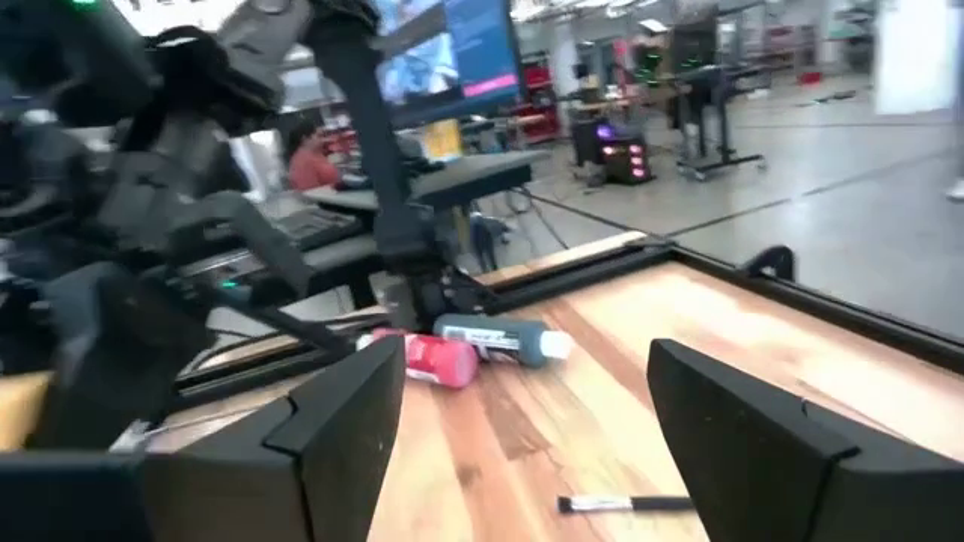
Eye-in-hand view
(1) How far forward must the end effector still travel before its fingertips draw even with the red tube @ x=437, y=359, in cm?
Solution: 35.7
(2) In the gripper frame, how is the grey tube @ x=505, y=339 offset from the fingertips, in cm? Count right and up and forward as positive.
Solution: 1.4, -19.8, 37.6
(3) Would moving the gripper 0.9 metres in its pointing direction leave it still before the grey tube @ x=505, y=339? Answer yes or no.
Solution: No.
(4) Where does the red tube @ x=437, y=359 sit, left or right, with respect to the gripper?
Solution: left
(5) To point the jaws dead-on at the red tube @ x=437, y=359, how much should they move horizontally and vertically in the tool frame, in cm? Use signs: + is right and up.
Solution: -5.9, -21.1
